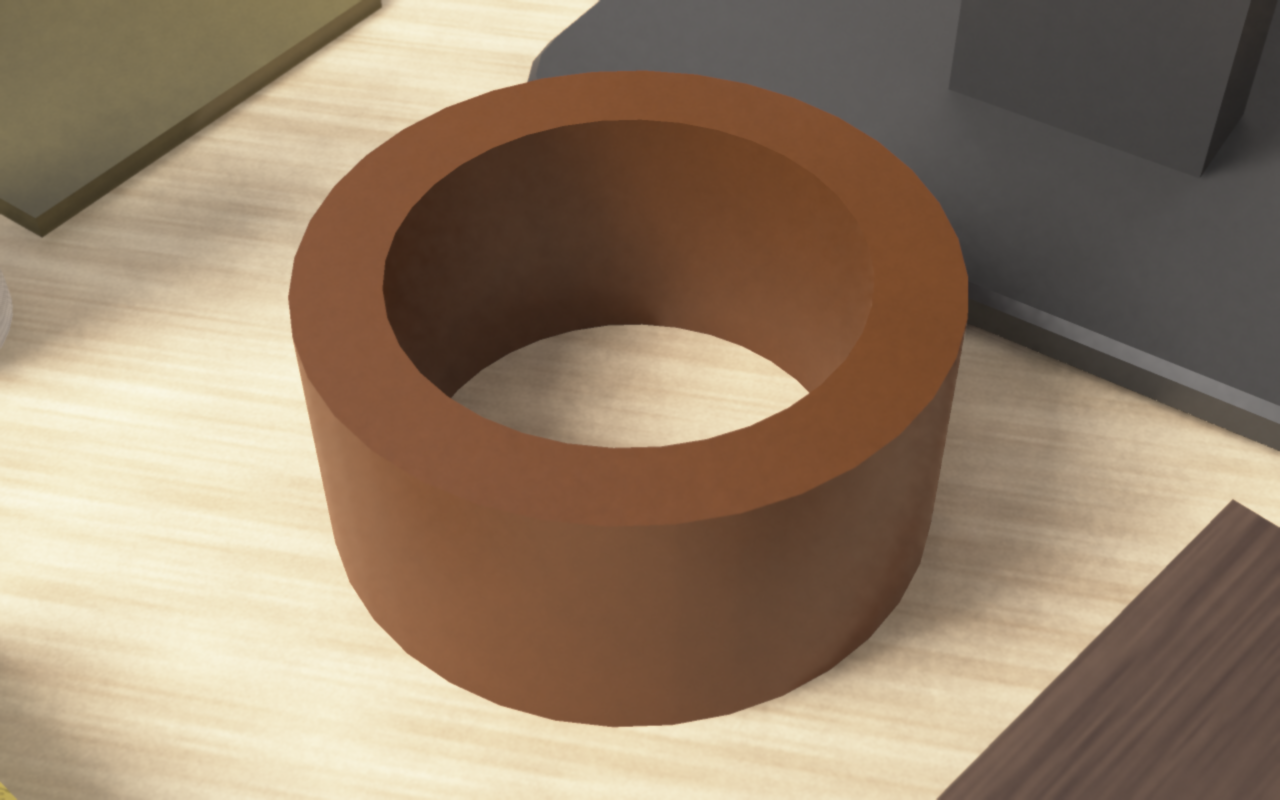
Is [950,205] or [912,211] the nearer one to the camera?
[912,211]

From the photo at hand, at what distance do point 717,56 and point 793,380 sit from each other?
0.089 meters

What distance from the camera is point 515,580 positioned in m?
0.244

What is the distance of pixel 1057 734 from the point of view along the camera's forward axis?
0.192 meters

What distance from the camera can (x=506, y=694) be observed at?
0.265 meters

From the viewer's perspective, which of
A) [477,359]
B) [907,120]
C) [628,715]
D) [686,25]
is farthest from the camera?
[686,25]

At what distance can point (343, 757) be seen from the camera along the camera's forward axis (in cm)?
26.2

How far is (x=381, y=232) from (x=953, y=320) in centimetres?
9.1

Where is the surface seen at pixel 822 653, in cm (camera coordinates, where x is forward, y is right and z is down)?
(26.8, 2.8, 3.9)

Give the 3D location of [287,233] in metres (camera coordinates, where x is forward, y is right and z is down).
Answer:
(0.348, -0.071, -0.034)

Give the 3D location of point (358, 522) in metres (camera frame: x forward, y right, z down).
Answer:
(0.261, -0.043, 0.019)

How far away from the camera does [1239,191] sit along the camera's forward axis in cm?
33.8

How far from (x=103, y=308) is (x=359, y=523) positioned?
101mm

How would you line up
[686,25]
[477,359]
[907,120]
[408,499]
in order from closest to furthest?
[408,499]
[477,359]
[907,120]
[686,25]

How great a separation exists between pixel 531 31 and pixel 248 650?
178 millimetres

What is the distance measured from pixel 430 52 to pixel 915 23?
0.109 metres

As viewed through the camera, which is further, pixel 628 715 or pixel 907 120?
pixel 907 120

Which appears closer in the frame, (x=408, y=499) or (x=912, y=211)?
(x=408, y=499)

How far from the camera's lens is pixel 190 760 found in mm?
262

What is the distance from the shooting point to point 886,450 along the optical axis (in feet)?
0.795

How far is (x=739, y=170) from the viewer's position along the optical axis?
0.969ft

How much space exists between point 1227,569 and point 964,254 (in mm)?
128

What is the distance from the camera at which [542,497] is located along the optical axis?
0.235 meters
